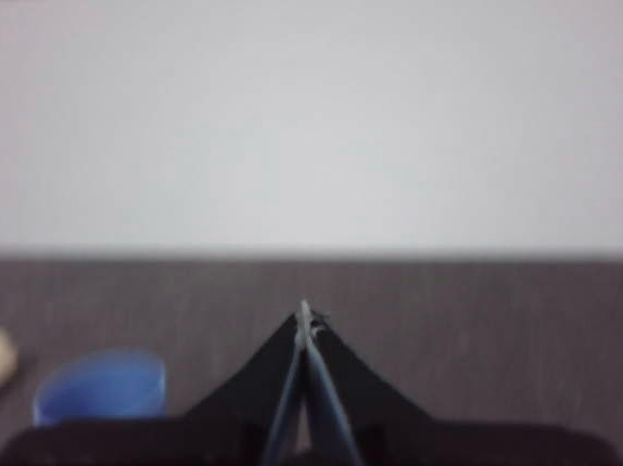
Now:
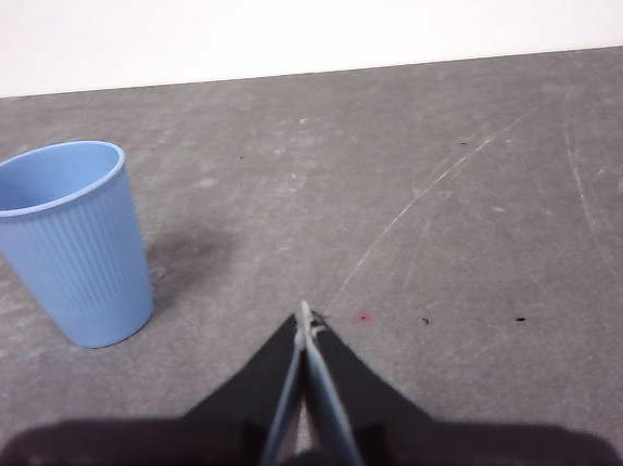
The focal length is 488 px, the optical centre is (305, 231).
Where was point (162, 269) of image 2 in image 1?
out of view
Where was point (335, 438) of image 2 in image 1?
on the gripper
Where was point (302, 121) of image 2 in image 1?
hidden
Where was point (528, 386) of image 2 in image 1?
out of view
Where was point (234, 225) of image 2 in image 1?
hidden
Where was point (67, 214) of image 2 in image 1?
hidden
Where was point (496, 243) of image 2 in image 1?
out of view
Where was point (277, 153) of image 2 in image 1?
hidden
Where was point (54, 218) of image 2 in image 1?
hidden
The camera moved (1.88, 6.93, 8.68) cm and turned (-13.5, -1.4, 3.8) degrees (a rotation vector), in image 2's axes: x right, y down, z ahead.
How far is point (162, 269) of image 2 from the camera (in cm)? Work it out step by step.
In image 1: out of view, so can't triangulate
Estimated depth ~ 36.6 cm
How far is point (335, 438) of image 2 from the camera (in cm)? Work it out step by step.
In image 1: it moves with the camera, so can't triangulate
Estimated depth ~ 8.5 cm
